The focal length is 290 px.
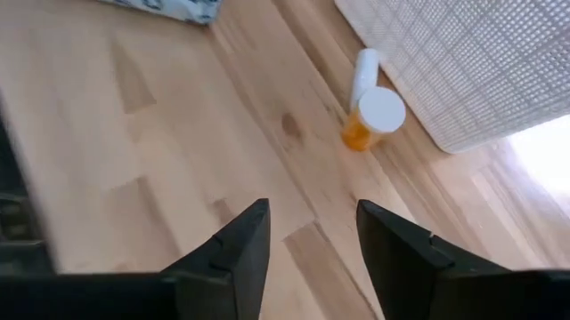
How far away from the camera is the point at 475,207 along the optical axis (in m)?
0.316

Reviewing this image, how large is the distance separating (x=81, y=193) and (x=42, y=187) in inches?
1.43

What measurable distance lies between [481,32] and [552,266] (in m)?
0.264

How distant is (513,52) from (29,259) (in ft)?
1.367

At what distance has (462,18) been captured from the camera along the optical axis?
0.737 ft

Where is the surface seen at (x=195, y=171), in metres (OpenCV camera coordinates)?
(-0.096, 0.010, 0.294)

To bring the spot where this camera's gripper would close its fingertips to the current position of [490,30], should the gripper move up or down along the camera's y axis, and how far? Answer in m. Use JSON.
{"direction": "up", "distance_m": 0.116}

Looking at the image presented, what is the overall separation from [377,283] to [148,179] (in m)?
0.261

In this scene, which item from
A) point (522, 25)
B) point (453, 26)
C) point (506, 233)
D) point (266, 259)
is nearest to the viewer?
point (266, 259)

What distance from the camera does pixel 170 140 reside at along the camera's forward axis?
300mm

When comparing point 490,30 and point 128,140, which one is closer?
point 490,30

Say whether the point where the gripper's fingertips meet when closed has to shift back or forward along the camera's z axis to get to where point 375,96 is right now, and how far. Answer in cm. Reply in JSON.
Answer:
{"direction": "forward", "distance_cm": 15.9}

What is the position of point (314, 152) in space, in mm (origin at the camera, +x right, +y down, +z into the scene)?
(27, -10, 315)

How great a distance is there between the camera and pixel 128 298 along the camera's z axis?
3.6 cm

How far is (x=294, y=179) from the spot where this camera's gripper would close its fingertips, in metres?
0.194

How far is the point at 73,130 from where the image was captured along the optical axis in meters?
0.292

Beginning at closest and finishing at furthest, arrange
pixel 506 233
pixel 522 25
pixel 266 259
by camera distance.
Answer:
pixel 266 259, pixel 522 25, pixel 506 233

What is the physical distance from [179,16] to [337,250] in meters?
0.309

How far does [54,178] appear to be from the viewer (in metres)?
0.276

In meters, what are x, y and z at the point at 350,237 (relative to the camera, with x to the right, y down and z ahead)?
(0.061, 0.077, 0.291)

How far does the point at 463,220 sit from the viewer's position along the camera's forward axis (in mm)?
310

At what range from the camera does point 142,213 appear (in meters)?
0.275

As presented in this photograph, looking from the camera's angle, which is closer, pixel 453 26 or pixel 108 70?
pixel 453 26

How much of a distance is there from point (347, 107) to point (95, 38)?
0.983 feet

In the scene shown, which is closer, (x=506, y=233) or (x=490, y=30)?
(x=490, y=30)

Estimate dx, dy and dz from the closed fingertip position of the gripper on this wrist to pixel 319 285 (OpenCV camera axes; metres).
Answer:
(0.017, 0.100, 0.165)

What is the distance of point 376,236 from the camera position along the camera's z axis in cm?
8.6
